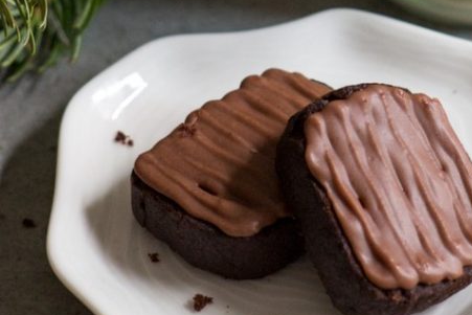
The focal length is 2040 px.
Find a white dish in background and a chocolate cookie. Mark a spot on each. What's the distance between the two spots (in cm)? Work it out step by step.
White dish in background: pixel (292, 292), depth ≈ 43.2 cm
Chocolate cookie: pixel (386, 200), depth ≈ 41.4 cm
Offset in the image plane ≈ 2.9 cm
Depth offset = 43.2 - 41.4 = 1.8 cm
Straight-line distance = sqrt(offset in the image plane^2 + depth offset^2) = sqrt(2.9^2 + 1.8^2) = 3.4 cm
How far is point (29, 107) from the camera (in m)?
0.479
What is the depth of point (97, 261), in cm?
43.5
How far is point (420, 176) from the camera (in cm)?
42.0
